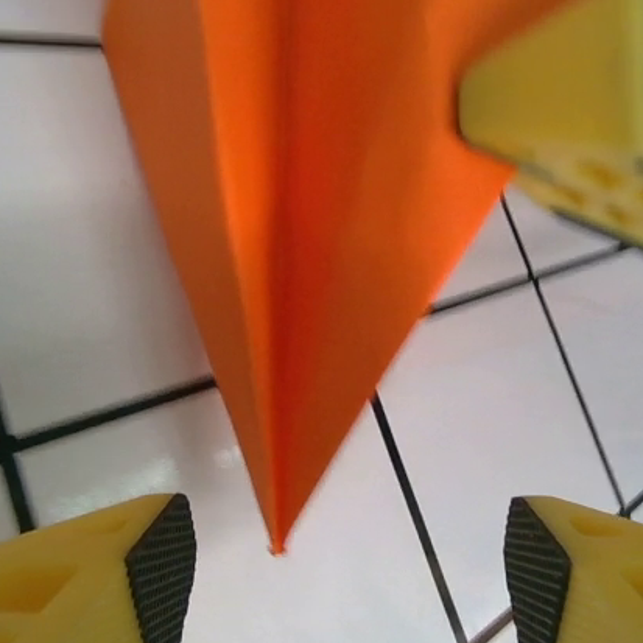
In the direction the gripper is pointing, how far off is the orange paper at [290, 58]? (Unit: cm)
8.7 centimeters
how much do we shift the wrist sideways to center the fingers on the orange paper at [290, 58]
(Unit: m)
left: 0.014 meters
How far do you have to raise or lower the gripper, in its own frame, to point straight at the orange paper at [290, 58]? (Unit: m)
up: 0.059 meters
